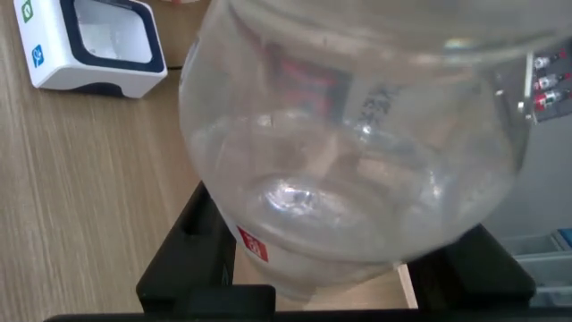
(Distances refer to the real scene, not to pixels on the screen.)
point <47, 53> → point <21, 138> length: 8.4 centimetres
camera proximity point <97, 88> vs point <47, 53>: Point <47, 53>
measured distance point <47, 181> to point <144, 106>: 15.5 centimetres
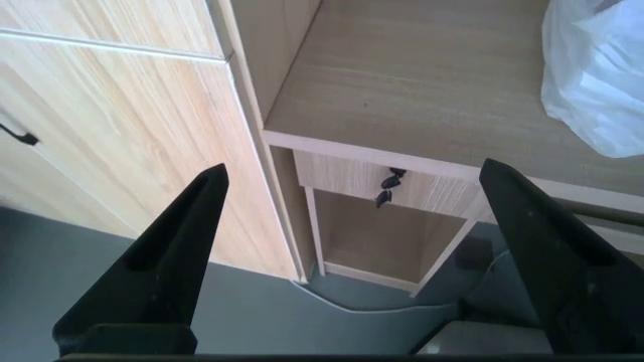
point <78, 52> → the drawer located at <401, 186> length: 40.2 centimetres
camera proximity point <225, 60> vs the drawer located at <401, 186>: Point <225, 60>
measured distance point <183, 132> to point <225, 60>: 15.1 centimetres
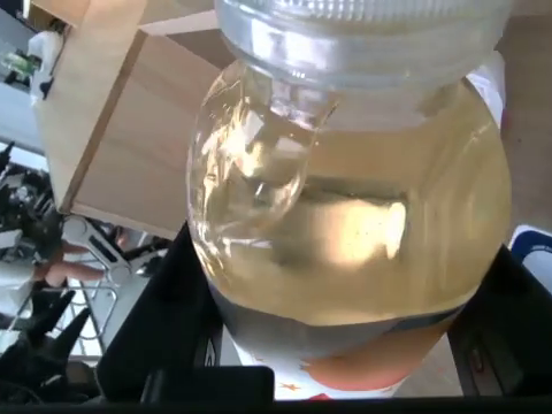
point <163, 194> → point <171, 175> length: 4.2 centimetres
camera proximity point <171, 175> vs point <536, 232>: Point <536, 232>
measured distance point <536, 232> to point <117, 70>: 64.4 centimetres
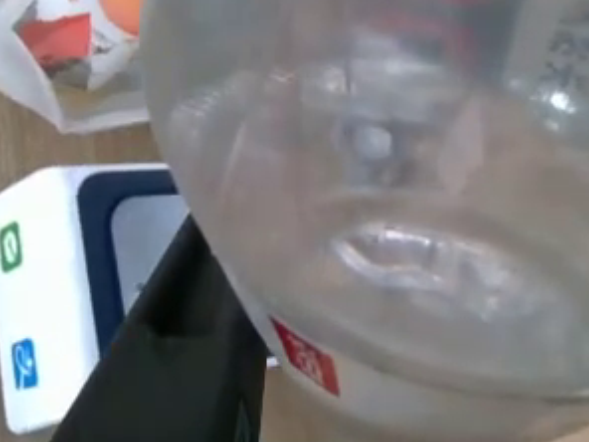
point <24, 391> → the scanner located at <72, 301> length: 4.3 centimetres
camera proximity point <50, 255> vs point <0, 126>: Point <50, 255>
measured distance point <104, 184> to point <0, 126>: 7.6 centimetres
